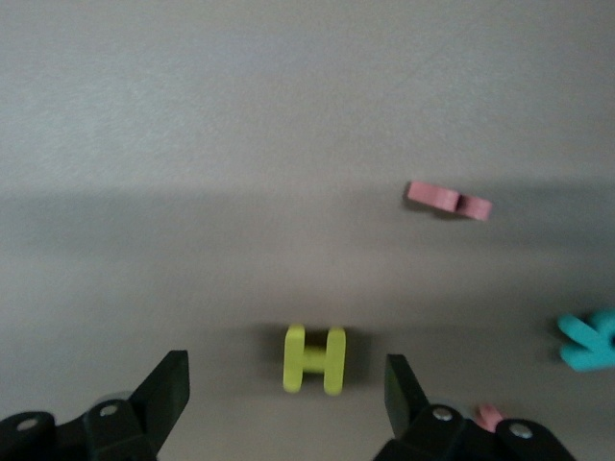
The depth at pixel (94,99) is 16.7 centimeters.
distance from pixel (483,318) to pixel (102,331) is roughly 19.2 centimeters
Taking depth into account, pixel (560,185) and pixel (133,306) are 21.2 centimeters apart.
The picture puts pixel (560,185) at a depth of 16.8 centimeters.
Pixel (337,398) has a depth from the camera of 19.2 centimeters.
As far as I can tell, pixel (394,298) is 18.1 centimeters from the camera.
